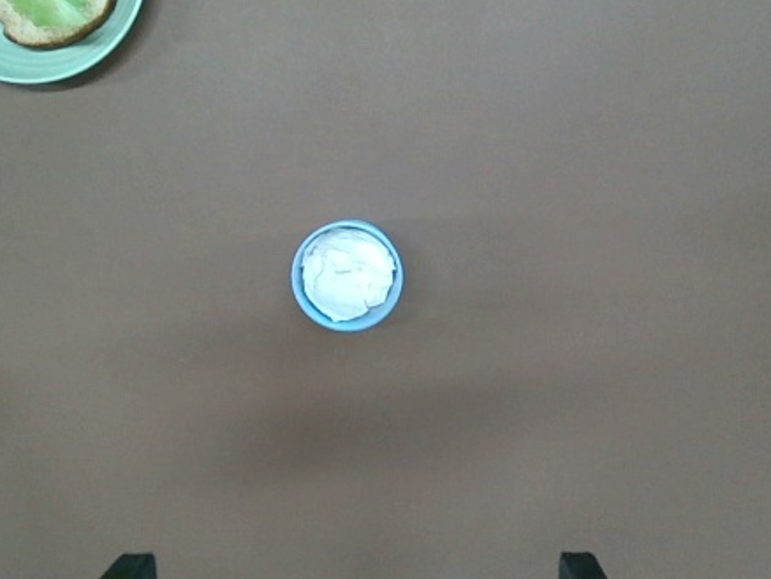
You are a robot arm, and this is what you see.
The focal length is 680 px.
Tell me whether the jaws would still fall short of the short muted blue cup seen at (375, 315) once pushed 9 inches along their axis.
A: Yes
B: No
A
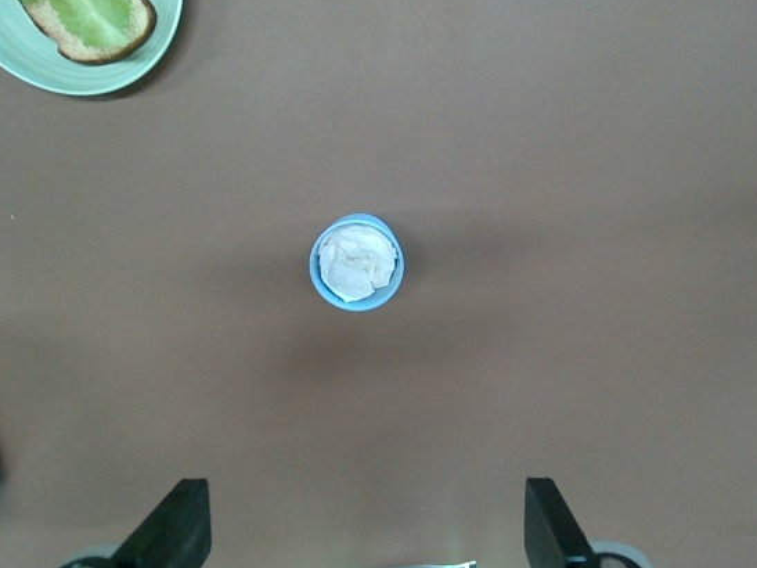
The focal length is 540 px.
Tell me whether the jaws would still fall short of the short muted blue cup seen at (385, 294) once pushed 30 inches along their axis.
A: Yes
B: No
B
